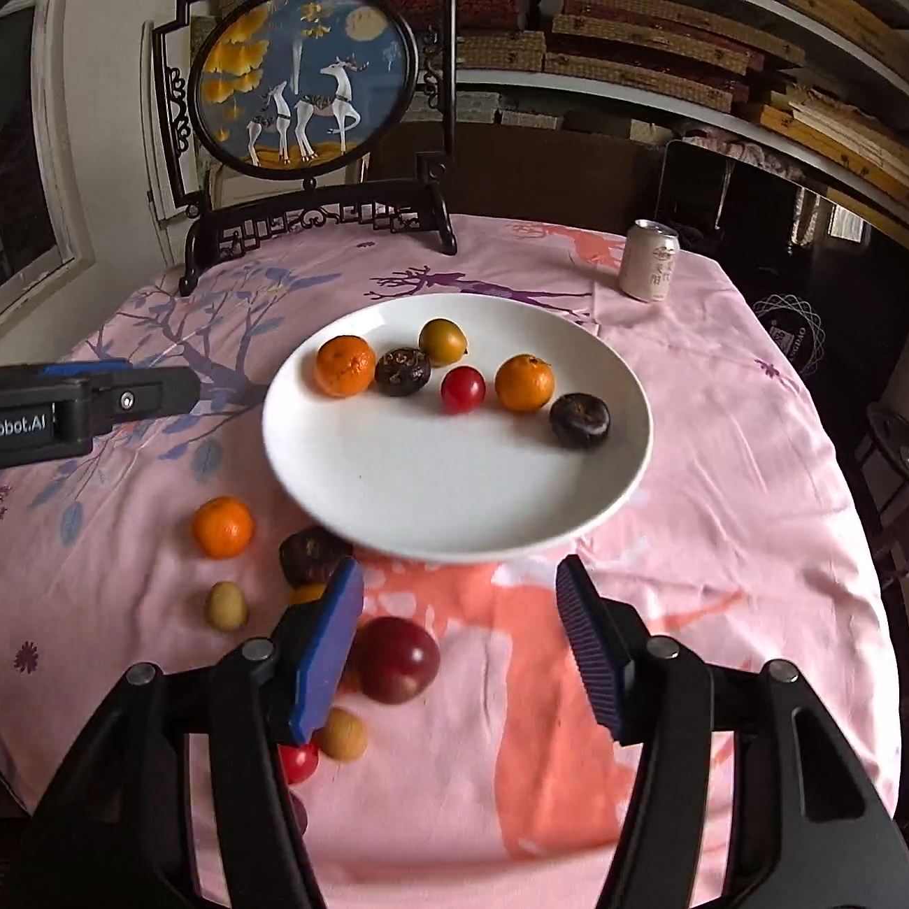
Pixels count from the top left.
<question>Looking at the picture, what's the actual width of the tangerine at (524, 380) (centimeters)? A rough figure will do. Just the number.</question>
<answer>4</answer>
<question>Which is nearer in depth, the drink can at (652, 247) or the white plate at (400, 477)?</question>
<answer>white plate</answer>
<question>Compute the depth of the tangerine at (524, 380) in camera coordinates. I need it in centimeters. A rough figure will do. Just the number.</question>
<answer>28</answer>
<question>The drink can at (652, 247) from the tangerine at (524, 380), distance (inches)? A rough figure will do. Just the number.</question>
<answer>11</answer>
